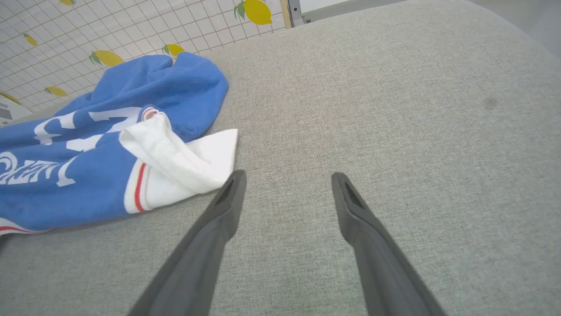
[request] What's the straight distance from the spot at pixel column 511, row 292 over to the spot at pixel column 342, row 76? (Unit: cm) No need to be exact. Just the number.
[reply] 22
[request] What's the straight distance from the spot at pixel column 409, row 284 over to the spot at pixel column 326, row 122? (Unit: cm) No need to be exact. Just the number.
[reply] 16
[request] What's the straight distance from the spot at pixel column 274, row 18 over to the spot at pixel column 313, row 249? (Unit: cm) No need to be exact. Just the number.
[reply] 80
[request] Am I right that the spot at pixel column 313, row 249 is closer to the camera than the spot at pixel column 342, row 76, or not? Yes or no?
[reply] yes
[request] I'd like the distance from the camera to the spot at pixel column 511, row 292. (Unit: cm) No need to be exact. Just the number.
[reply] 12
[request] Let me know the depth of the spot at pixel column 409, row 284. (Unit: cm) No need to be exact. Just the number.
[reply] 6
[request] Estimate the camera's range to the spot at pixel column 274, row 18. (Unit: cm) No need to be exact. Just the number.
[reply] 74
